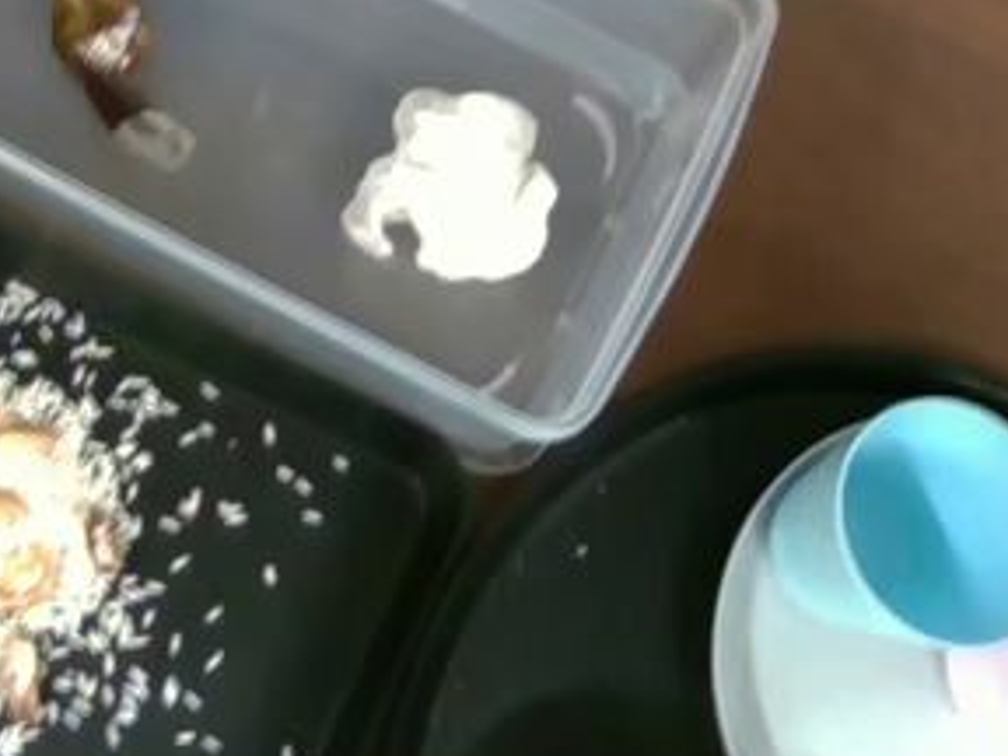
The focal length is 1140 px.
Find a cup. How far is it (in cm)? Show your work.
Pixel: (915, 537)
Edges: (900, 634), (942, 400)
Size in pixels = sqrt((942 - 900)^2 + (634 - 400)^2) = 238 px
Actual size: about 7.6 cm
Depth = focal length * actual size / size in pixels = 1140 * 7.6 / 238 = 36.4 cm
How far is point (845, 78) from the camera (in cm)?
51.4
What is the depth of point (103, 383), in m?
0.414
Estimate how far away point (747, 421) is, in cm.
44.8
